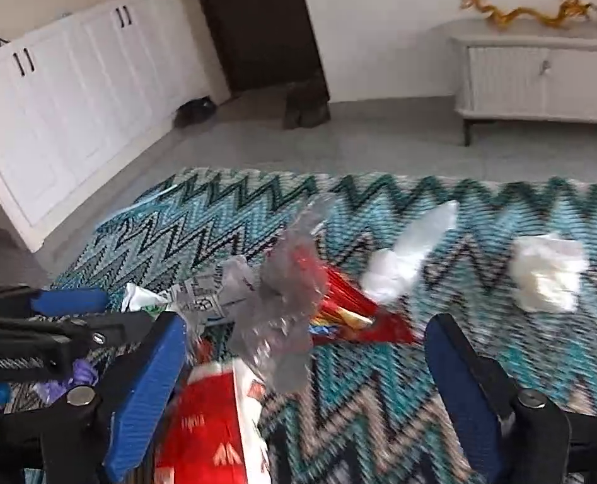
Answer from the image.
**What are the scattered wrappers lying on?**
A zigzag-patterned rug

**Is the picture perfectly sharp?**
No, it looks somewhat soft and blurry.

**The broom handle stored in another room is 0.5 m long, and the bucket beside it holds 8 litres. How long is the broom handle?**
0.5 m

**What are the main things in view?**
Wrappers, crumpled white items, a patterned rug, white cabinets, gripper fingers

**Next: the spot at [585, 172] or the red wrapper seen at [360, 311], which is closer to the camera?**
the red wrapper seen at [360, 311]

